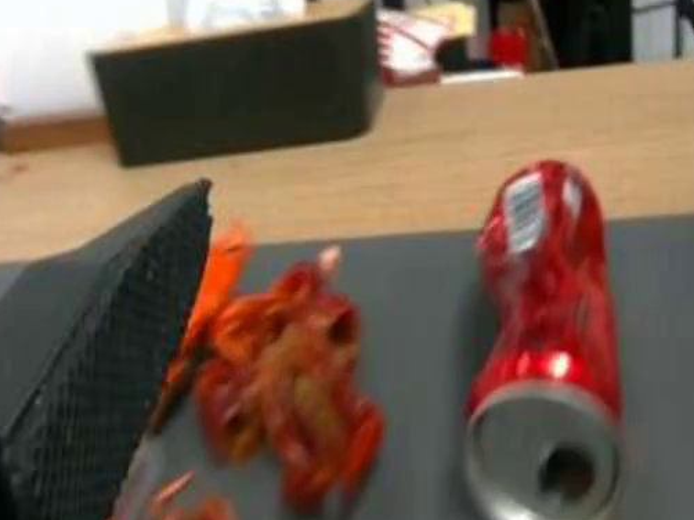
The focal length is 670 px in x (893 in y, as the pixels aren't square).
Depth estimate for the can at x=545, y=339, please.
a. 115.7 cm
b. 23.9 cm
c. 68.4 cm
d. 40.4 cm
b.
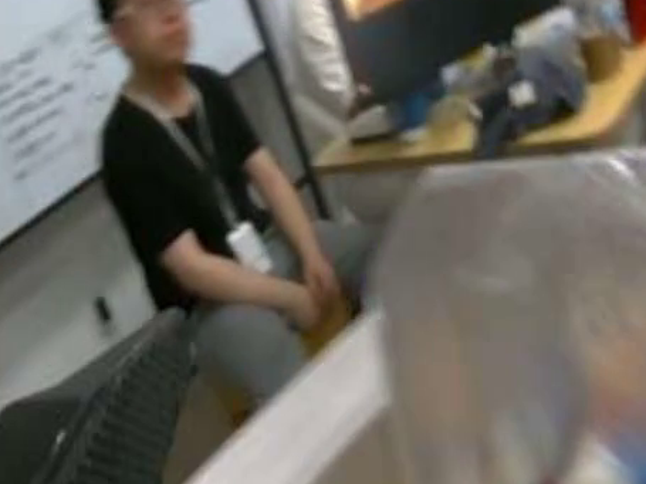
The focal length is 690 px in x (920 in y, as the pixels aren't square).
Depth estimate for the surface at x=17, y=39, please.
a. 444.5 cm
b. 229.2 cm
b.
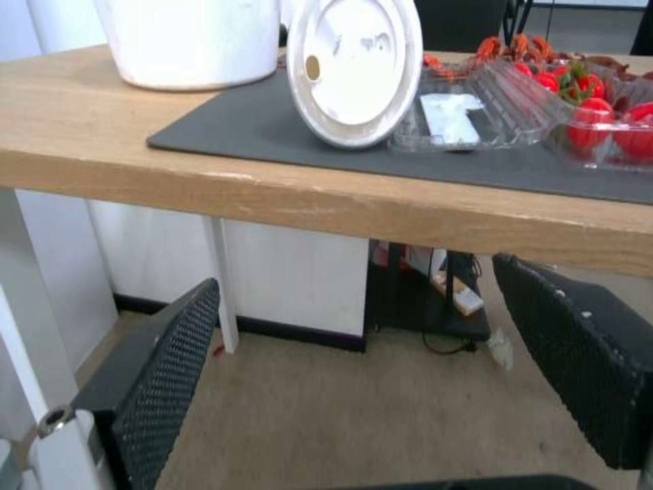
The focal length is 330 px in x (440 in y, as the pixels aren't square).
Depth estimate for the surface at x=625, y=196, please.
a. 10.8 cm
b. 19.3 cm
b.
